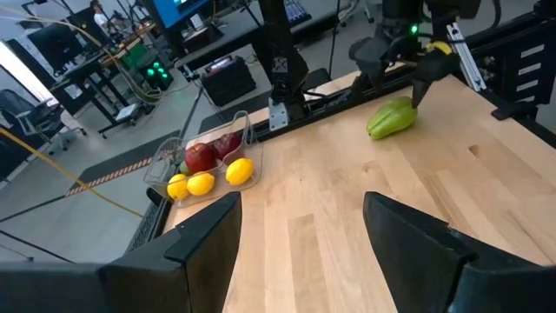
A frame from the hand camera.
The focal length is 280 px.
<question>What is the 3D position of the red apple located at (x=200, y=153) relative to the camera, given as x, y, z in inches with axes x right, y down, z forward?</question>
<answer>(-7.4, -0.6, 26.3)</answer>
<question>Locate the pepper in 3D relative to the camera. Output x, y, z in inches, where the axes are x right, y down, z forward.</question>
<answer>(8.7, -3.2, 21.4)</answer>
